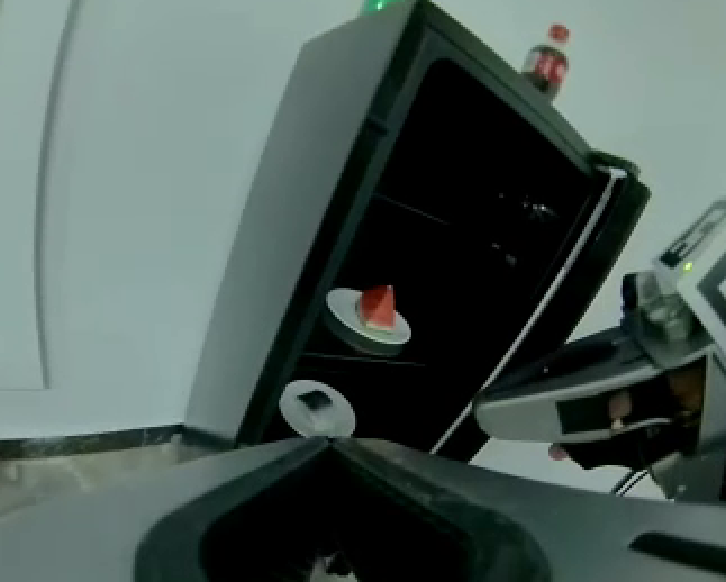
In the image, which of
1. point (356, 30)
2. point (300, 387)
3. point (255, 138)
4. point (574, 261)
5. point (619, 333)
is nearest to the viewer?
point (619, 333)

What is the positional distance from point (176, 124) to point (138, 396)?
0.612m

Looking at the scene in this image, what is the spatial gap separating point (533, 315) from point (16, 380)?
939 millimetres

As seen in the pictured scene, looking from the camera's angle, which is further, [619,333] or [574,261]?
[574,261]

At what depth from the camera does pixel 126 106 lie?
38.5 centimetres

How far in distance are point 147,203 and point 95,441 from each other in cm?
64.2

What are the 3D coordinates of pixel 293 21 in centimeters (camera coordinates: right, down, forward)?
(-10.4, -44.1, 45.4)

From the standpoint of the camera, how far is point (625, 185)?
38.5 centimetres

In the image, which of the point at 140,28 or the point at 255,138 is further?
the point at 255,138

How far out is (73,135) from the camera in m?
0.357

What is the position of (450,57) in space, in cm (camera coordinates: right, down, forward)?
(7.7, -19.3, 24.6)

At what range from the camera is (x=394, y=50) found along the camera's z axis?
8.97 inches

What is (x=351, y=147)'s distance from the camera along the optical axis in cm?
25.8

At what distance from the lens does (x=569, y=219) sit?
439mm

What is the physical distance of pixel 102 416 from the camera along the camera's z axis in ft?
2.109

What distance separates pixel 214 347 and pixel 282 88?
477mm

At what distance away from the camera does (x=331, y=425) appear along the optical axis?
585 mm

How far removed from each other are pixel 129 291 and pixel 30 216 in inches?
8.66

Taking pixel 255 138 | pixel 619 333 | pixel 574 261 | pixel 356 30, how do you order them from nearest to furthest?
pixel 619 333 → pixel 356 30 → pixel 574 261 → pixel 255 138

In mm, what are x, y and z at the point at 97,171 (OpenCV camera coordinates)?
(-400, -181, 407)

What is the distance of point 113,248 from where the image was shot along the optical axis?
19.01 inches

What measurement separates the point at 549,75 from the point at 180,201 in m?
0.598

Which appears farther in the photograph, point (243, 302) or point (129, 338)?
point (129, 338)
